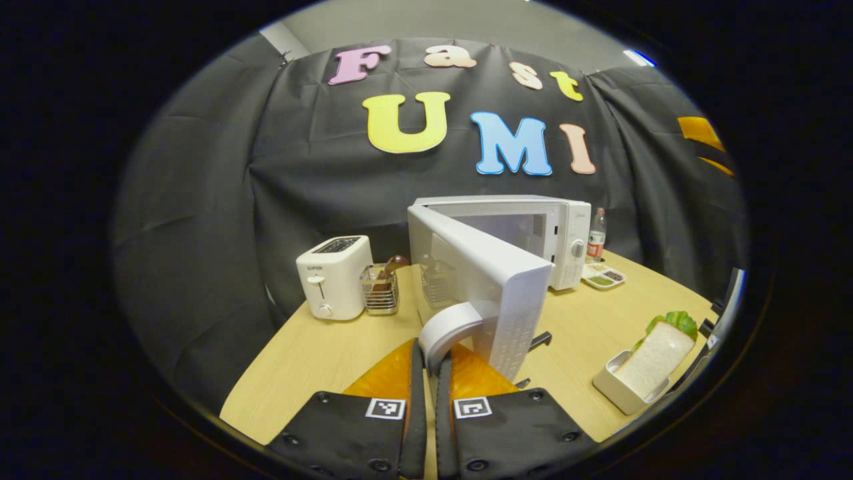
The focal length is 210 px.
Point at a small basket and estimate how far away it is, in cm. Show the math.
Pixel: (380, 291)
Edge pixels: (362, 292), (398, 286)
Span in the image = √((398 - 362)² + (292 - 286)²) = 36 px
Physical span ≈ 8.5 cm
Distance from the camera = focal length × physical span / span in the image = 210 × 8.5 / 36 = 49.6 cm
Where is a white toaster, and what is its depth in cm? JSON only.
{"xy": [330, 265], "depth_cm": 39.8}
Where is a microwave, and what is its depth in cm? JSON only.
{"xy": [537, 222], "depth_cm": 49.1}
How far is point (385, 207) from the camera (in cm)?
73.3
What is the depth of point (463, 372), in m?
0.094
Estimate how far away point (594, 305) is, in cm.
39.9
